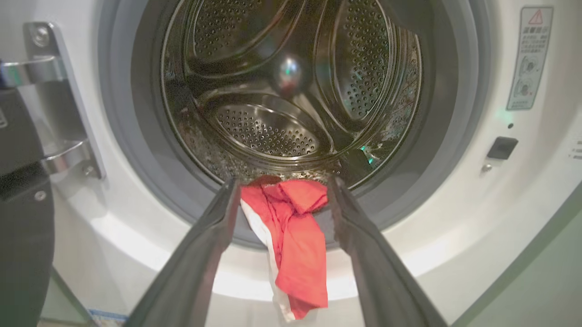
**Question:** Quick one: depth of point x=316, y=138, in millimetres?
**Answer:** From the viewpoint of this photo, point x=316, y=138 is 617 mm away.

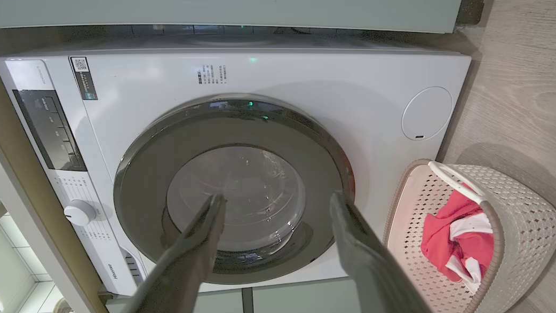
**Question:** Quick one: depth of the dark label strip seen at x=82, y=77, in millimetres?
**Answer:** From the viewpoint of this photo, the dark label strip seen at x=82, y=77 is 412 mm away.

